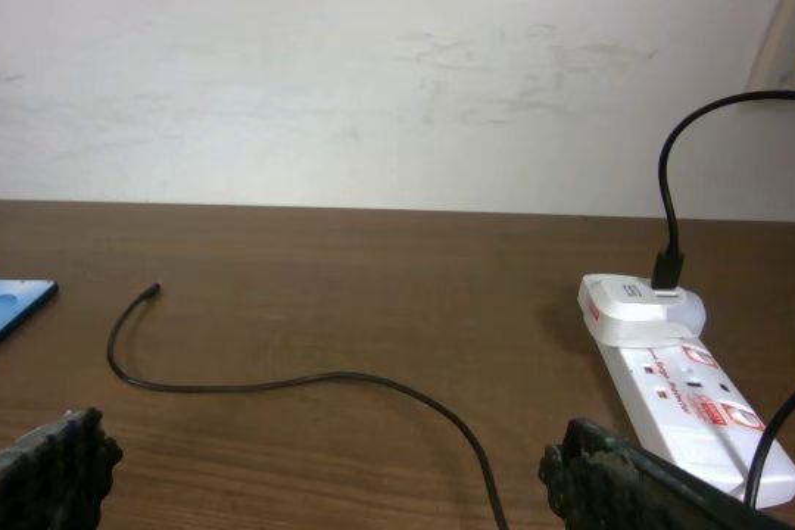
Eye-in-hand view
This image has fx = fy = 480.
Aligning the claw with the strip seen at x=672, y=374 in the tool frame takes 218 millimetres to the right and 123 millimetres down.
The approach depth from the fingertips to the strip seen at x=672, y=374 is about 180 millimetres.
